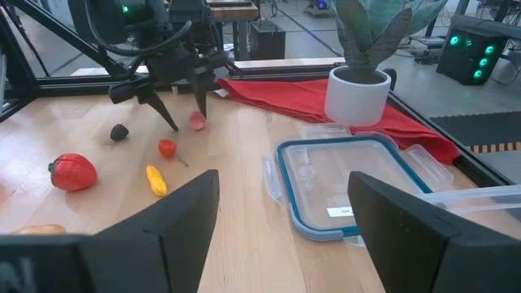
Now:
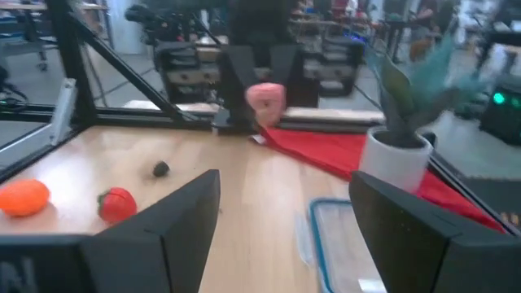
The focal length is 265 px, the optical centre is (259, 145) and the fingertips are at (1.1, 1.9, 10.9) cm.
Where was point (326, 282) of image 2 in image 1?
[296, 215]
